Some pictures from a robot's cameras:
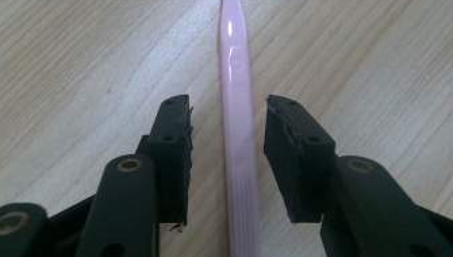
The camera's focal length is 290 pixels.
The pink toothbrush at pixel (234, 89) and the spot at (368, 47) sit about 68 millimetres from each other.
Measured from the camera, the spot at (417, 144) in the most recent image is 142 millimetres away.
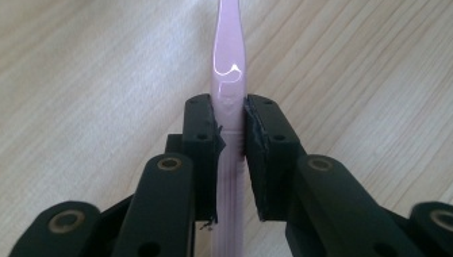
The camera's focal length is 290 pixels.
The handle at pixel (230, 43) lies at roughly 102 millimetres from the camera.
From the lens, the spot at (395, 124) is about 172 millimetres away.
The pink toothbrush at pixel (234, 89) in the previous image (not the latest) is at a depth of 128 millimetres.
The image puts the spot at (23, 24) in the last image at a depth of 143 millimetres.
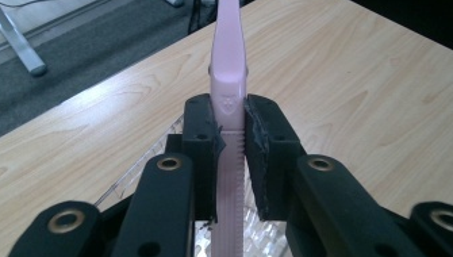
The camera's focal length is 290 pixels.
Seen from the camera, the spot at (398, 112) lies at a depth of 333 millimetres.
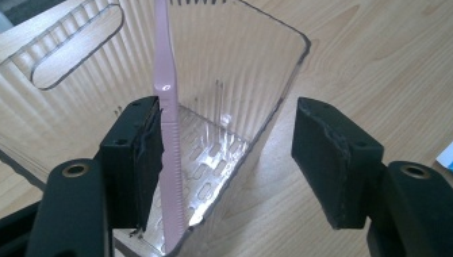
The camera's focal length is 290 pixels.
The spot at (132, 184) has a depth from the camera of 76 millimetres.
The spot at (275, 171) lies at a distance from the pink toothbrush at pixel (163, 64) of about 113 millimetres.
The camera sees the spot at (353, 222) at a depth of 85 millimetres.
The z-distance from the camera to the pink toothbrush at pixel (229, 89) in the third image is 100 millimetres.
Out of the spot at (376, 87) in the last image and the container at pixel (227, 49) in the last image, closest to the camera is the container at pixel (227, 49) in the last image.
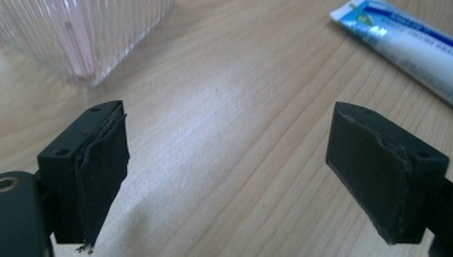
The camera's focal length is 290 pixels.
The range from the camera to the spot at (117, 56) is 174 millimetres.
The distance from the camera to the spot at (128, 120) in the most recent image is 163 millimetres.
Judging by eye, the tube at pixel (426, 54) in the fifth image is 210 millimetres from the camera.
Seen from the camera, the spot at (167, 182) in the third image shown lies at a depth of 69 millimetres.
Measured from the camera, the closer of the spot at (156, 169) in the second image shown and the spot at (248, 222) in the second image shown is the spot at (156, 169) in the second image shown.
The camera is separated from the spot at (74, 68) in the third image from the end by 1175 millimetres.
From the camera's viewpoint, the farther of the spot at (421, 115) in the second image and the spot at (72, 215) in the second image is the spot at (421, 115) in the second image.
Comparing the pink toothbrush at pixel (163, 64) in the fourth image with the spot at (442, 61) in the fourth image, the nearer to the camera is the pink toothbrush at pixel (163, 64) in the fourth image.
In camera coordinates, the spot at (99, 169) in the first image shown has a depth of 121 millimetres.
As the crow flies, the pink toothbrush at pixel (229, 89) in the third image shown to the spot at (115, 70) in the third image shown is 1198 millimetres.
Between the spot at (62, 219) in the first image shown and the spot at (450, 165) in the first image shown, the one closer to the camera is the spot at (62, 219) in the first image shown.
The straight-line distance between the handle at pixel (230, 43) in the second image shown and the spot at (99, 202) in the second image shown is 104 millimetres.
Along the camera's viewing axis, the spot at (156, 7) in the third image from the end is 1444 millimetres out.
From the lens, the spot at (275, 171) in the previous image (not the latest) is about 210 millimetres away.
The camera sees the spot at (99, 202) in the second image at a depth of 146 millimetres.
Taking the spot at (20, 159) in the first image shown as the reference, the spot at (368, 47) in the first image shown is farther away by 24 millimetres.
